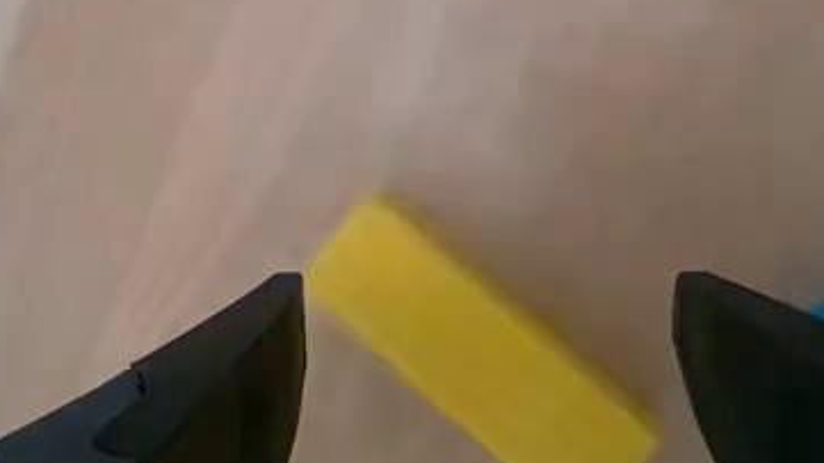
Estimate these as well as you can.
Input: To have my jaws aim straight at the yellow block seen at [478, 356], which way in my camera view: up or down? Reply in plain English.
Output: In the gripper's camera frame, the direction toward the yellow block seen at [478, 356] is down.
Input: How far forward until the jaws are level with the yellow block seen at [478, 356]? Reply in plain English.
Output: The forward offset of the yellow block seen at [478, 356] from the gripper's fingertips along the gripper's axis is 25 mm.
